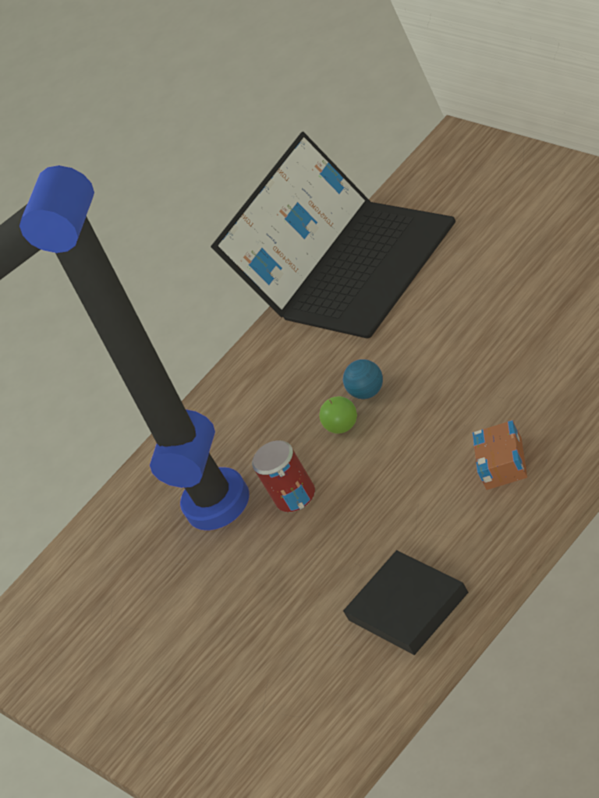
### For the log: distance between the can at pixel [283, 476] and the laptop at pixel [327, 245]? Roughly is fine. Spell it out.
sixty-four centimetres

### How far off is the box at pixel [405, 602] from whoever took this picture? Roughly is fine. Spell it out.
three hundred sixty-three centimetres

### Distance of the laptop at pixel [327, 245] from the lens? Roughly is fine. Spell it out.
four hundred thirty-two centimetres

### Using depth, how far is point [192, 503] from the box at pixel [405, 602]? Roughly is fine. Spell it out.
fifty-one centimetres

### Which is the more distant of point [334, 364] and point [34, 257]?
point [34, 257]

